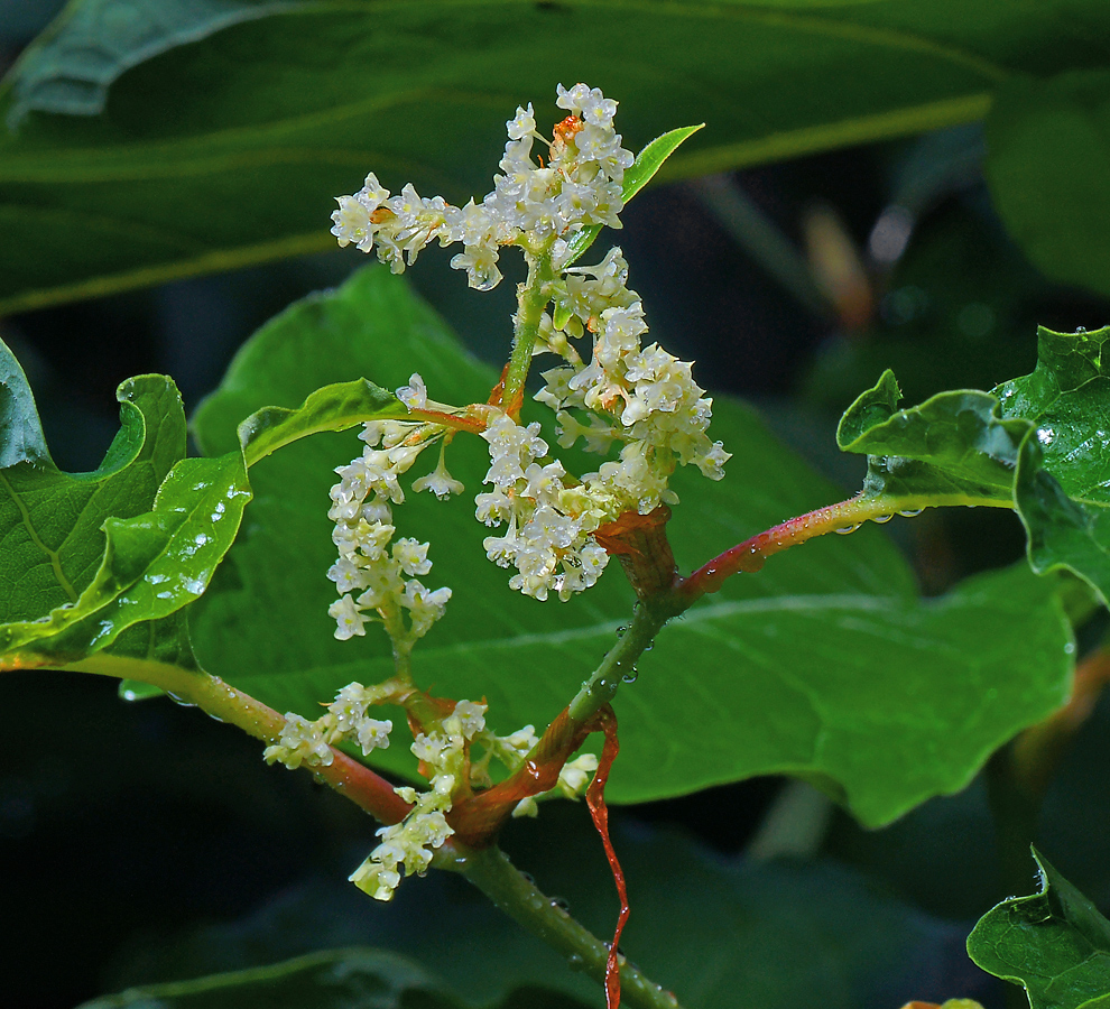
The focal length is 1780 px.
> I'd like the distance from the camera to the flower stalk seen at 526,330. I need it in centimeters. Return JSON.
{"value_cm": 15.0}
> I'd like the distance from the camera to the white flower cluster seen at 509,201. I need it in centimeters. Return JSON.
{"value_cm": 14.7}
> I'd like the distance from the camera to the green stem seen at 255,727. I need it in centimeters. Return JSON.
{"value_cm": 16.3}
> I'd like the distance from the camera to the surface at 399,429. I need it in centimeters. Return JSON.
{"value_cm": 15.7}
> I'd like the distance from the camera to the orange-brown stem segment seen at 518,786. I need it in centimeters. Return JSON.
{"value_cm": 15.7}
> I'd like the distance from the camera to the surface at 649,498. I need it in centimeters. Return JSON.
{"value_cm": 14.8}
